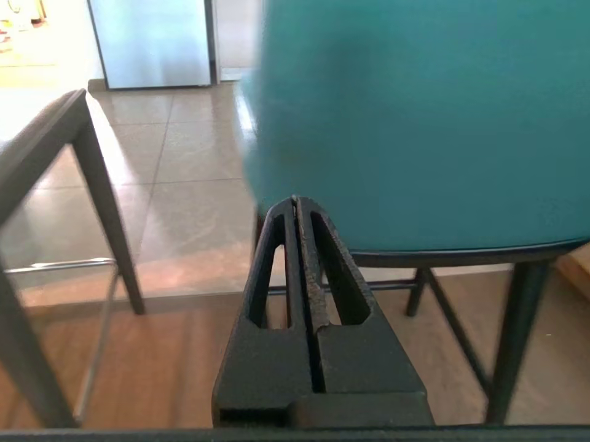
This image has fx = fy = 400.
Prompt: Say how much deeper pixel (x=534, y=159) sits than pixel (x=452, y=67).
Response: about 5.8 cm

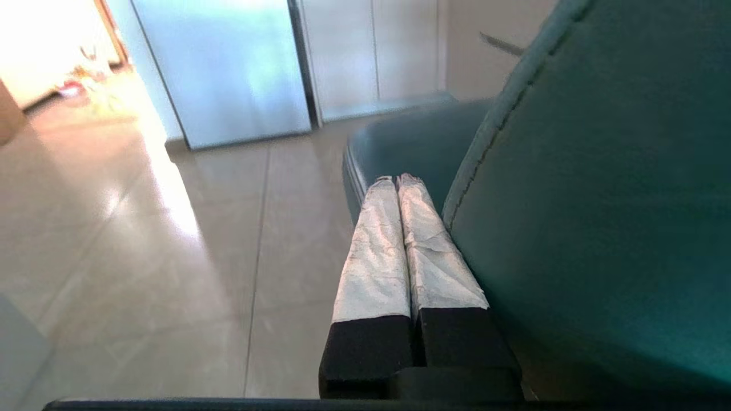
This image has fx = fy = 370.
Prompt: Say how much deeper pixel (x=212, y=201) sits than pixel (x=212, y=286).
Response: about 32.4 cm

